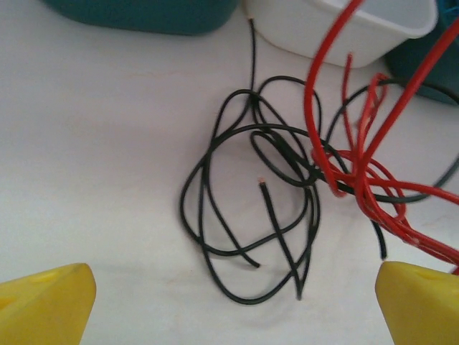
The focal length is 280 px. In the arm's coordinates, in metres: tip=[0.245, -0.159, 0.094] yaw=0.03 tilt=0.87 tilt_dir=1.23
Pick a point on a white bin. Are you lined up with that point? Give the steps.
White bin: at (295, 25)
Going straight down, the gripper lands at: (180, 276)
Offset right in the picture: about 0.069 m
Offset up in the picture: about 0.178 m
Picture right, in the arm's axes = (cos(yaw), sin(yaw)) = (cos(0.03), sin(0.03)) = (1.000, 0.030)
Picture up, in the arm's axes = (-sin(yaw), cos(yaw)) = (-0.030, 1.000)
Move = offset right * picture right + offset up * picture up = 0.069 * (1.000, 0.030) + 0.178 * (-0.030, 1.000) = (0.064, 0.180) m
Target = tip + move = (0.245, -0.159) + (0.064, 0.180) = (0.309, 0.021) m
Distance to move = sqrt(0.064^2 + 0.180^2) = 0.191 m
Lined up (within 0.02 m)? 0.191 >= 0.02, so no
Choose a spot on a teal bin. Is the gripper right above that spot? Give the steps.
Teal bin: at (182, 17)
Going straight down, the gripper lands at: (180, 276)
Offset right in the picture: about -0.014 m
Offset up in the picture: about 0.161 m
Picture right, in the arm's axes = (cos(yaw), sin(yaw)) = (cos(0.03), sin(0.03)) = (1.000, 0.030)
Picture up, in the arm's axes = (-sin(yaw), cos(yaw)) = (-0.030, 1.000)
Move = offset right * picture right + offset up * picture up = -0.014 * (1.000, 0.030) + 0.161 * (-0.030, 1.000) = (-0.019, 0.161) m
Target = tip + move = (0.245, -0.159) + (-0.019, 0.161) = (0.226, 0.002) m
Distance to move = sqrt((-0.019)^2 + 0.161^2) = 0.162 m
Lined up (within 0.02 m)? 0.162 >= 0.02, so no
